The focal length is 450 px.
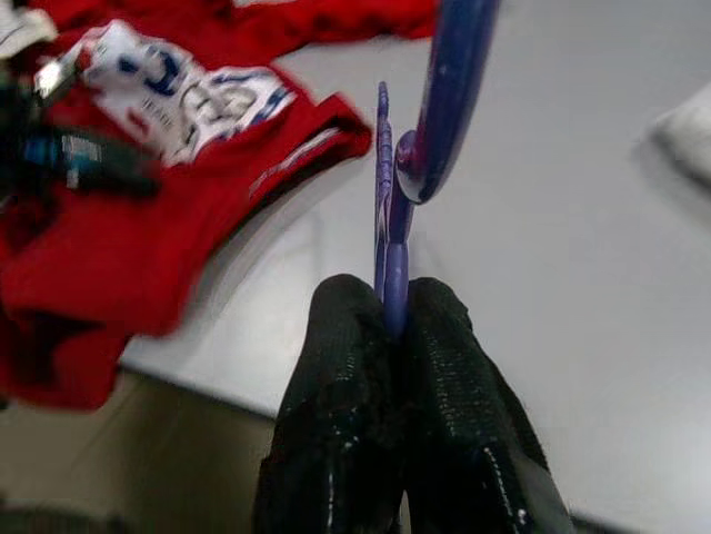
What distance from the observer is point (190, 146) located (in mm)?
349

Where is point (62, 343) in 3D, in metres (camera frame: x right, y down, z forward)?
(-0.155, 0.041, 0.237)

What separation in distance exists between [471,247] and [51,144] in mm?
242

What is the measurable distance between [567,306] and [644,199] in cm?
10.8

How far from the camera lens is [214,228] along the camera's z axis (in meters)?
0.268

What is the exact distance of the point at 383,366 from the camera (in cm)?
6.8

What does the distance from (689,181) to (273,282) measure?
10.59 inches

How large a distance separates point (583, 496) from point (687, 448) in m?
0.047

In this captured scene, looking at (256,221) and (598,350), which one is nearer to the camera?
(598,350)

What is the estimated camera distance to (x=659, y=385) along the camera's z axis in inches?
7.73

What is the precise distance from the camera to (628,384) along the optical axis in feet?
0.650

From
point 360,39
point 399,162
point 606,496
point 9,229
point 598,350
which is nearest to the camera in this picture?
point 399,162

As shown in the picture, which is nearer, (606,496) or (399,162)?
(399,162)

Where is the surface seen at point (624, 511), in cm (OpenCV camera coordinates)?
(9.9, 9.1, 16.6)

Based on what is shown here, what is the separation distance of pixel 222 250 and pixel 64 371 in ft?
0.353

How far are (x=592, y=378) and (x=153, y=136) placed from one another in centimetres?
35.0

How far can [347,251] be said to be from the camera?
277 mm

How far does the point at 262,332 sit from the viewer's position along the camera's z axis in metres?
0.242

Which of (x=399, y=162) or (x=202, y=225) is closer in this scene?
(x=399, y=162)

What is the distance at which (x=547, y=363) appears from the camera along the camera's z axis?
0.686ft

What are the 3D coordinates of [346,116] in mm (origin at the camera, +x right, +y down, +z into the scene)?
(-8, -112, 340)

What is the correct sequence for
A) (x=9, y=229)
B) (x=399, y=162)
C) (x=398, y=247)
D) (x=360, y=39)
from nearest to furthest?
(x=399, y=162), (x=398, y=247), (x=9, y=229), (x=360, y=39)

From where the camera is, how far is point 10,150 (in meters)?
0.237
